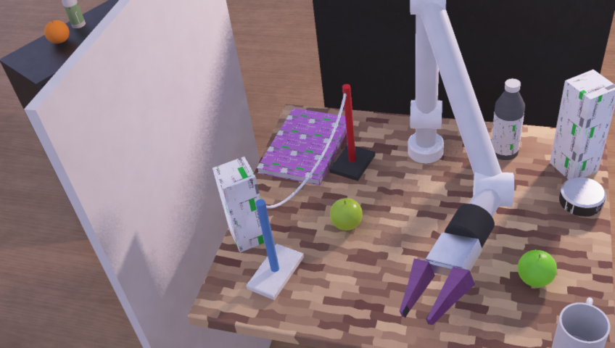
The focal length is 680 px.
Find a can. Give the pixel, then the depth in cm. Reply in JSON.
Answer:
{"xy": [582, 196], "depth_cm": 135.9}

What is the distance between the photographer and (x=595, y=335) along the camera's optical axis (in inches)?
44.80

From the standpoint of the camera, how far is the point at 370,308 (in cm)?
126.5

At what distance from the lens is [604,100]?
1.30 metres

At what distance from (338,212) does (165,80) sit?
1.409ft

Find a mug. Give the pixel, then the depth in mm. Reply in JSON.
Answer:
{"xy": [582, 327], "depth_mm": 1153}

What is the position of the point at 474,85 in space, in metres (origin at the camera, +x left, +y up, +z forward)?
(-0.477, 0.253, 1.953)

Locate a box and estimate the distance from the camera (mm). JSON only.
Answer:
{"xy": [240, 202], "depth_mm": 1308}

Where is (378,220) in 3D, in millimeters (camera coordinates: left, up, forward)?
(-148, -97, 1418)

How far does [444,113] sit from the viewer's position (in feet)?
6.73

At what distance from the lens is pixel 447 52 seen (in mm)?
1252

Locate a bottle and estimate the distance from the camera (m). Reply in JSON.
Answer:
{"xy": [508, 122], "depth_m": 1.431}

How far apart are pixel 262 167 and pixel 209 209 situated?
0.18 meters

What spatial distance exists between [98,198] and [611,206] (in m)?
1.98

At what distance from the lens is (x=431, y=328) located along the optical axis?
122.0 centimetres

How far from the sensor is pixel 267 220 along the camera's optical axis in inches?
48.59

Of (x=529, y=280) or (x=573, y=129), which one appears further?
(x=573, y=129)

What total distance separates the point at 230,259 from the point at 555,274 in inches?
24.37

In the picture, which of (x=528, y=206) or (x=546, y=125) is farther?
(x=546, y=125)

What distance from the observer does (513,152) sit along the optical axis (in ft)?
4.90

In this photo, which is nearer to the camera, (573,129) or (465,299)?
(465,299)
